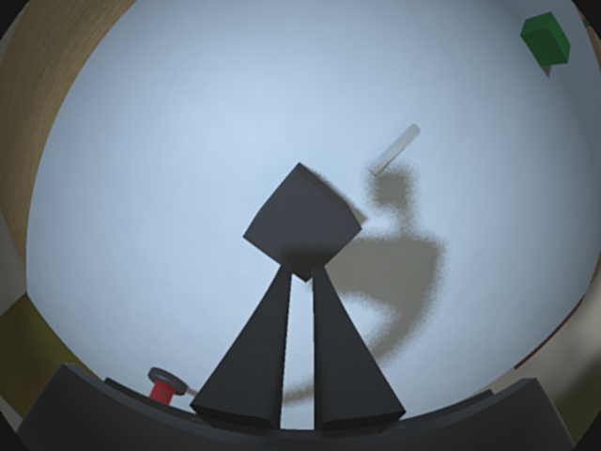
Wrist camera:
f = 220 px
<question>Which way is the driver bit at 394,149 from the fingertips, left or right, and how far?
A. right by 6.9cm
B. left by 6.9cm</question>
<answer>A.</answer>
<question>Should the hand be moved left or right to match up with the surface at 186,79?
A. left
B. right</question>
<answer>A.</answer>
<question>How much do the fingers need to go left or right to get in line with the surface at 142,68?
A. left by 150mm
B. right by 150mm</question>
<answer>A.</answer>
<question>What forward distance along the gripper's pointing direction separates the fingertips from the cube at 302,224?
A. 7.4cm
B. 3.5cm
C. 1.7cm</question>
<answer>C.</answer>
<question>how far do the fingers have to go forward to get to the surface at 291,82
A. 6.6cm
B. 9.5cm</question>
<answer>A.</answer>
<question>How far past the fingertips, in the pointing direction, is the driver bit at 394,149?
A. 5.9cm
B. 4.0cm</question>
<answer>A.</answer>
